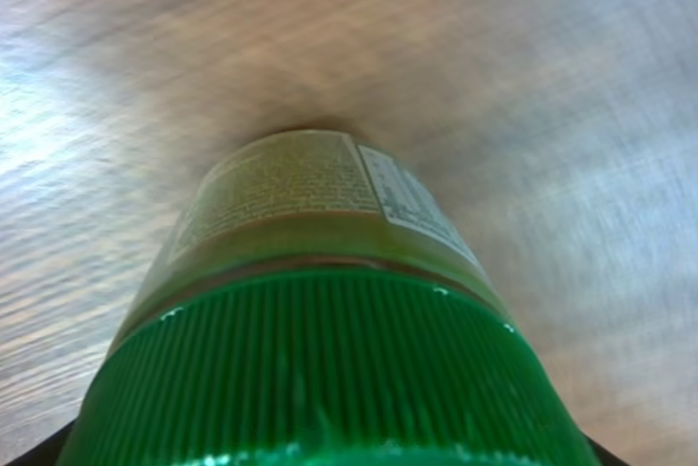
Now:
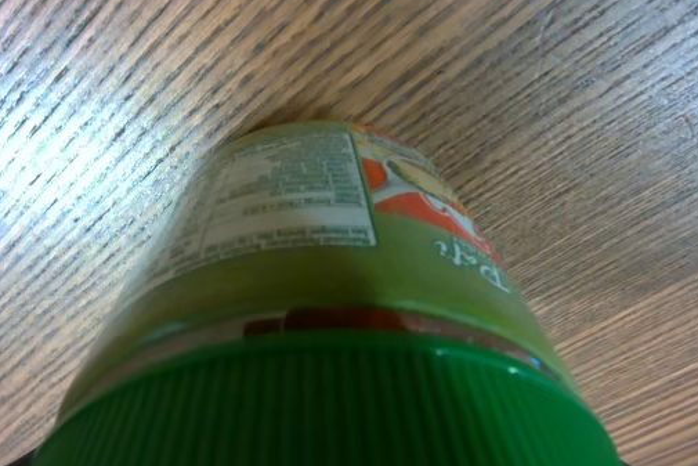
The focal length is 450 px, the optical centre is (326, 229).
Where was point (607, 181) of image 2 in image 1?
[540, 254]
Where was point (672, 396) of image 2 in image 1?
hidden
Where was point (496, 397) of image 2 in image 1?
on the gripper
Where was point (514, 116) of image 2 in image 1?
[494, 186]
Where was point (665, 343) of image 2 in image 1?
hidden
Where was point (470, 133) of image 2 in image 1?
[460, 188]
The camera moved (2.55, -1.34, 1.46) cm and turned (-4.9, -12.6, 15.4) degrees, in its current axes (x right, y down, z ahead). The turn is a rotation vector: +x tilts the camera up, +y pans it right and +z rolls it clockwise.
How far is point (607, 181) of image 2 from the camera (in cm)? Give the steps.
Match in image 1: (540, 254)
Lens distortion: small
Corrected for the turn = (540, 254) rotated by (4.9, 12.6, -15.4) degrees = (671, 136)
Disparity in x = 671 - 607 = 64 px
Pixels from centre = 671 - 326 = 345 px
Depth = (focal length · move right - pixels from centre · move ahead) / disparity = (450 · 2.55 - 345 · 1.46) / 64 = (1147.5 - 503.7) / 64 = 643.8 / 64 = 10.1 cm
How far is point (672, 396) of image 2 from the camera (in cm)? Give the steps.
Match in image 1: hidden, so can't triangulate
Depth ≈ 14.0 cm
